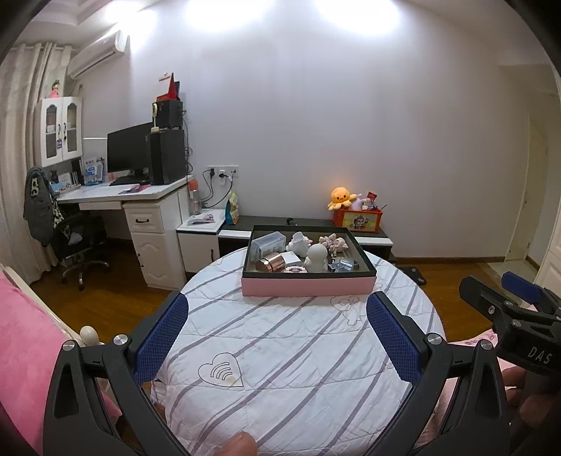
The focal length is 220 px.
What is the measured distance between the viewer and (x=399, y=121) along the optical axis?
52.12 inches

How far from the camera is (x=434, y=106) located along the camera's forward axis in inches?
47.91

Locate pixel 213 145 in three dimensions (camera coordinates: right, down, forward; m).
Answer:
(-0.464, -0.641, 1.497)

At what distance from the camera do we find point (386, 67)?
45.43 inches

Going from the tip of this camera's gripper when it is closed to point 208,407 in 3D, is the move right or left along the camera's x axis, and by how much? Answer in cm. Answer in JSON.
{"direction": "left", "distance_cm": 8.8}

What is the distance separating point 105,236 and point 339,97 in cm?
225.0

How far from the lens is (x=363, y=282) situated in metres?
0.42

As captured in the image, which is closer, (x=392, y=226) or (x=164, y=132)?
(x=164, y=132)

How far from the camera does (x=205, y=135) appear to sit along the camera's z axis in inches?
57.73

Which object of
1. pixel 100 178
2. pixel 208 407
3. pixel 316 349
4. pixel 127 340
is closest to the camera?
pixel 127 340

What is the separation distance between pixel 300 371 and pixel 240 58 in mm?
1791

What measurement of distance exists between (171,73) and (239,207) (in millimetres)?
1161

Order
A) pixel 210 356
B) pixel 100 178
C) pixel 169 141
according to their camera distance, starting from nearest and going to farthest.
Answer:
1. pixel 210 356
2. pixel 169 141
3. pixel 100 178

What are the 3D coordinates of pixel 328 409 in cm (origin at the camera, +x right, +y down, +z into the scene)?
(7.1, 23.7, 20.7)

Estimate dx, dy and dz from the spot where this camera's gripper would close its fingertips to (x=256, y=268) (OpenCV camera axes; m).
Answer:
(-0.041, 0.049, 0.351)

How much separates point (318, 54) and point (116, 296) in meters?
2.36

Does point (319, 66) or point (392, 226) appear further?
point (392, 226)

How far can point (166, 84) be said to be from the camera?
1.08m

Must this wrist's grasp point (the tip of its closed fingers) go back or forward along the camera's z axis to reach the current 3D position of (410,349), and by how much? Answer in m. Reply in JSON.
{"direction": "back", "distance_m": 0.070}

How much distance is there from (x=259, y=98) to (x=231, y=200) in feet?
2.56

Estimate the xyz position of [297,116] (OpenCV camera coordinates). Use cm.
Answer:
(15.8, -81.1, 138.8)

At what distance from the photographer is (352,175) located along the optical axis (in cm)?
153.2

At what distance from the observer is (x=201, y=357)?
282 millimetres

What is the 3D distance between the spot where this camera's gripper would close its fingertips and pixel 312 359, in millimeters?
238

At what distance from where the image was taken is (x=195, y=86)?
4.288 feet

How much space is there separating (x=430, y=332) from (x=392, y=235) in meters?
1.58

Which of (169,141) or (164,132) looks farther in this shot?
(169,141)
